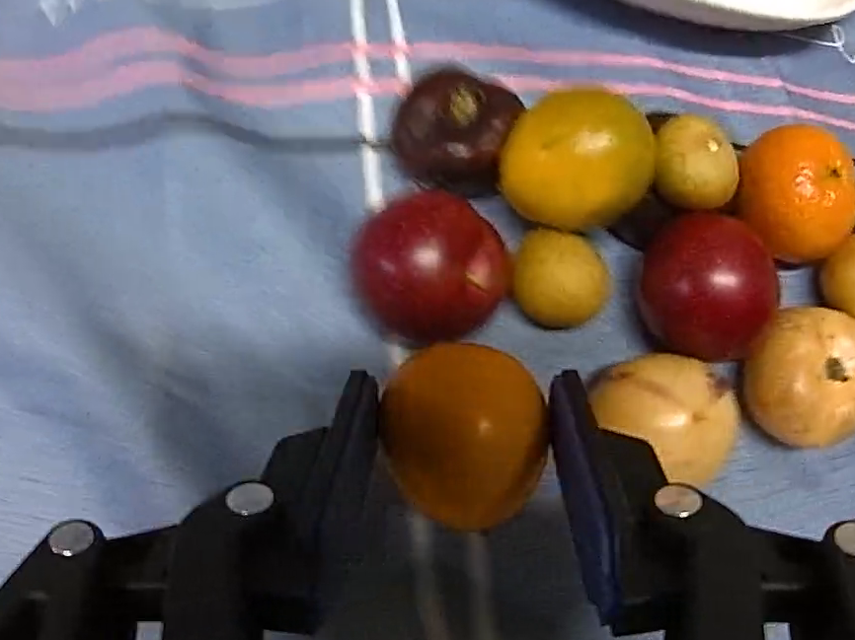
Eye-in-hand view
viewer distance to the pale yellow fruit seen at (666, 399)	137mm
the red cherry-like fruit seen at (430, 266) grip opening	36mm
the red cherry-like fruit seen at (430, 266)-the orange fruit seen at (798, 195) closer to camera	the red cherry-like fruit
